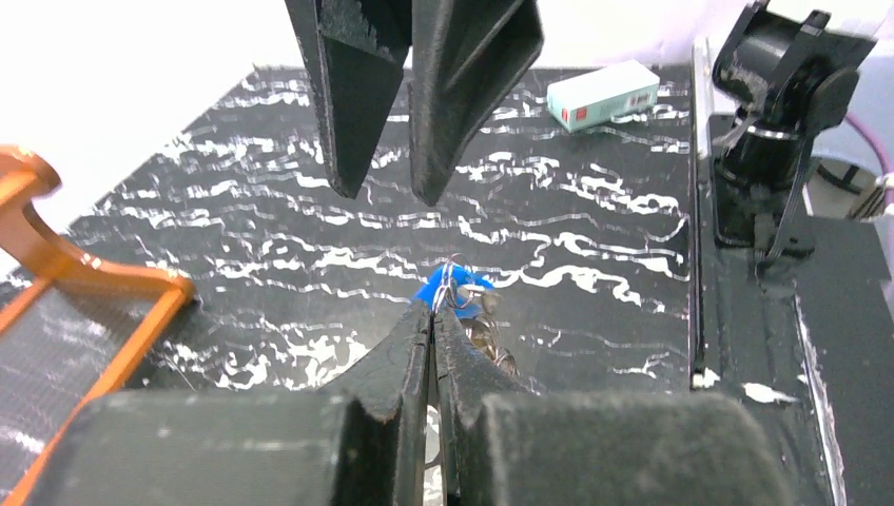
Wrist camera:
I'd like the real length of the small white box, please. Use m. No need to be exact. Tell me briefly.
Answer:
About 0.12 metres.
